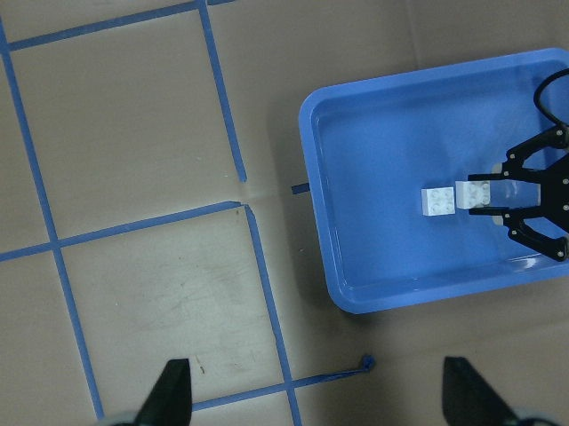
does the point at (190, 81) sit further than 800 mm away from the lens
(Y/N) N
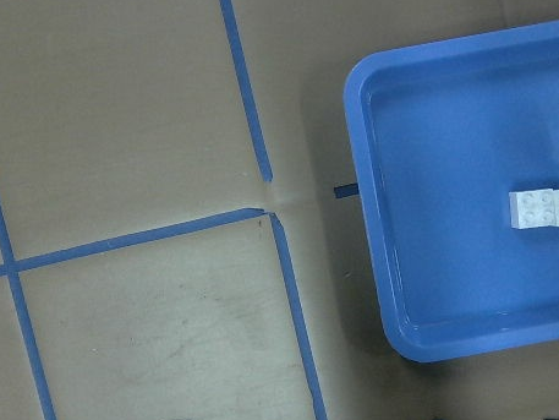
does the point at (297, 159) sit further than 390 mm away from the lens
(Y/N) Y
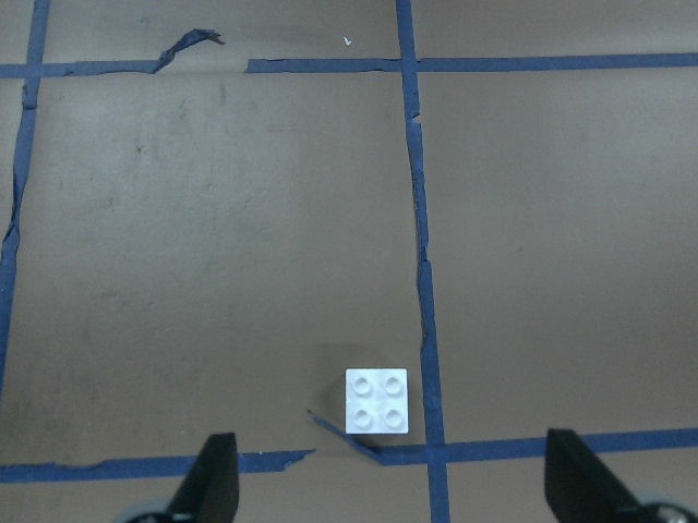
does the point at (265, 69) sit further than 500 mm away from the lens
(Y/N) N
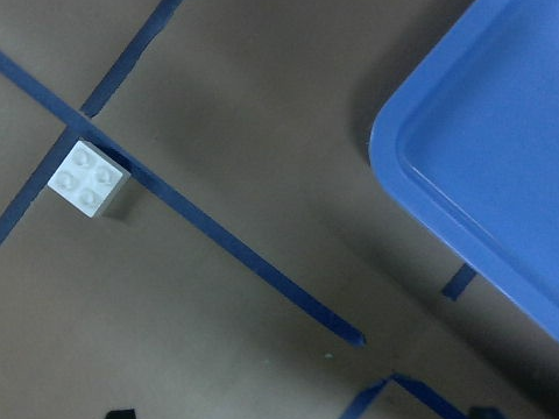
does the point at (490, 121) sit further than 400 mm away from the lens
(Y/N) N
